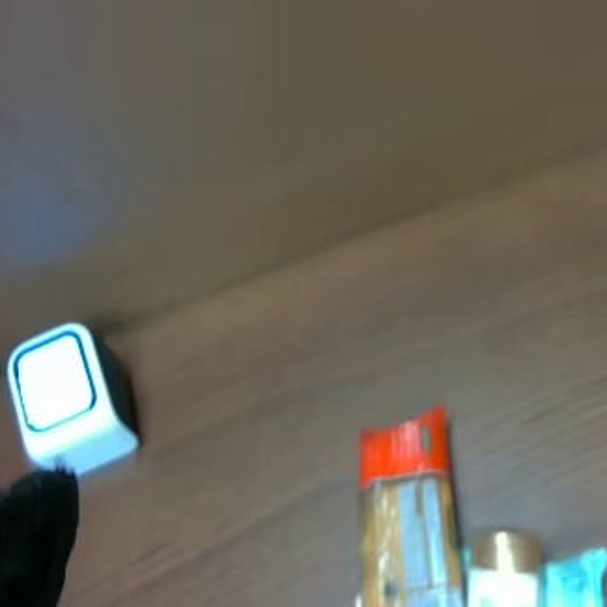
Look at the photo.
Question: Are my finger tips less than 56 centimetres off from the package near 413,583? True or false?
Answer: true

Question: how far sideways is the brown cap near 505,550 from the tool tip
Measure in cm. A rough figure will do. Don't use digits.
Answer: right nine centimetres

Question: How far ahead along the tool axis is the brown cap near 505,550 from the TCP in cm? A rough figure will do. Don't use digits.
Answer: twenty-two centimetres

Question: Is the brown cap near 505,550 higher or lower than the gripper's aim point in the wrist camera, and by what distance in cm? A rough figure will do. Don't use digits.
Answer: down twenty-six centimetres

